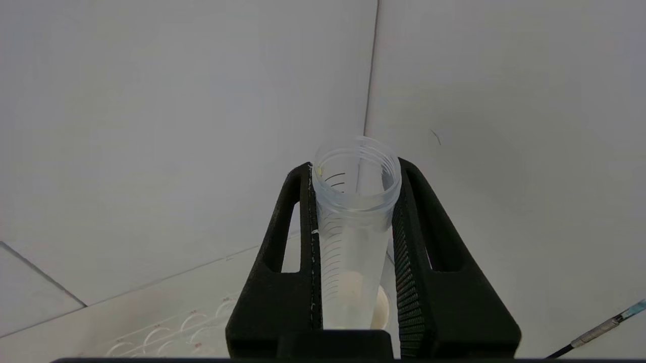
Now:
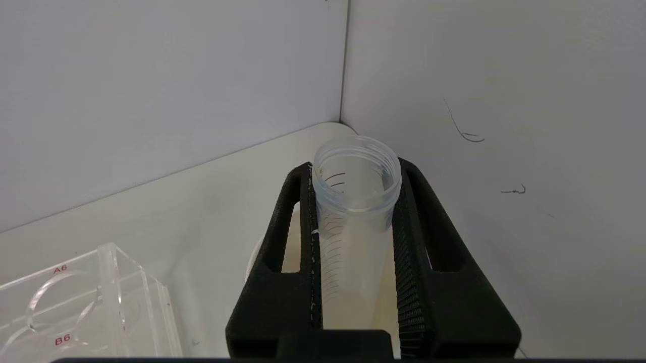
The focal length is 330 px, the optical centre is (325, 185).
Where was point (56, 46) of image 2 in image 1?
[225, 194]
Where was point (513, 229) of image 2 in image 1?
hidden
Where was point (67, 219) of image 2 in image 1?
[200, 273]
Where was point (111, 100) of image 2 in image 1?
[239, 213]
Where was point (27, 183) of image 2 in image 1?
[188, 254]
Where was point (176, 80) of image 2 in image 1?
[271, 202]
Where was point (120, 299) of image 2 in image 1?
hidden
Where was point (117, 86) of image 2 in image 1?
[244, 207]
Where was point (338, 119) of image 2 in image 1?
hidden
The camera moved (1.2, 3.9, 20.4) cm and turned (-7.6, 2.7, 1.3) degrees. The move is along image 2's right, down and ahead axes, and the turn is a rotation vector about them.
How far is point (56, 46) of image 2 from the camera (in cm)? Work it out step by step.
In image 1: (225, 194)
Lens distortion: small
Corrected for the turn = (225, 194) rotated by (7.6, -2.7, -1.3) degrees = (207, 152)
Parallax in x = 207 − 56 = 151 px
Pixels from centre = 207 − 325 = -118 px
Depth = (focal length × move right − pixels from centre × move ahead) ÷ parallax = (330 × 1.2 − (-118) × 20.4) ÷ 151 = (396 − (-2407.2)) ÷ 151 = 2803.2 ÷ 151 = 18.6 cm
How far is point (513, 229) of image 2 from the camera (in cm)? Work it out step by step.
In image 1: hidden, so can't triangulate
Depth by eye ≈ 18.2 cm
